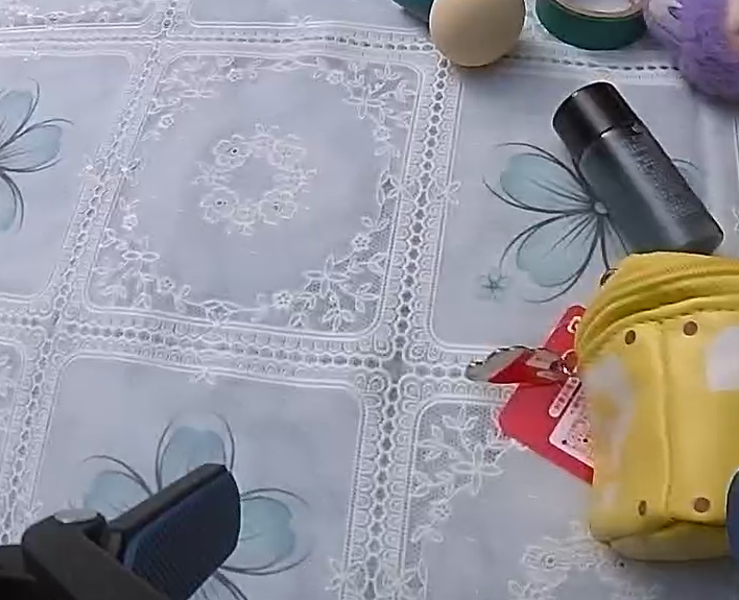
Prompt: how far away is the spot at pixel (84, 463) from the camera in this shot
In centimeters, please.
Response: 24.2 centimeters.

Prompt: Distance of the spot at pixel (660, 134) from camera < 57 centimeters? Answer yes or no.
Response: Yes.

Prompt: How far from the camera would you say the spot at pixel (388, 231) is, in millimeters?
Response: 266 millimeters.

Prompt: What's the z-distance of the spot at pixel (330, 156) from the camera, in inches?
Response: 11.1 inches.

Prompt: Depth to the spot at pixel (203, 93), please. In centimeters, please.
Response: 30.1 centimeters.

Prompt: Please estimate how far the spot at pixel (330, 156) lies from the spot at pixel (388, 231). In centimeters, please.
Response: 3.9 centimeters.

